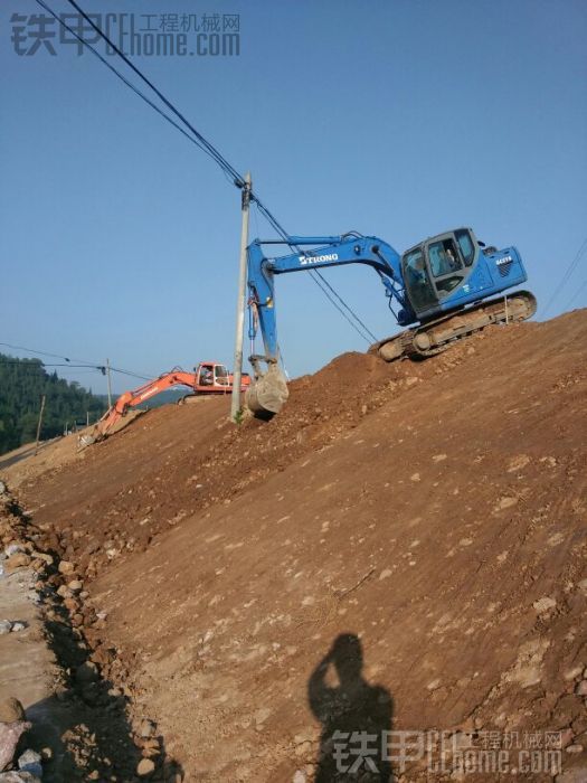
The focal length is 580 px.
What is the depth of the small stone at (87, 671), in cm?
545.3
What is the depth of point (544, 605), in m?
3.898
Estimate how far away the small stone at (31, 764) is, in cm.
351.2
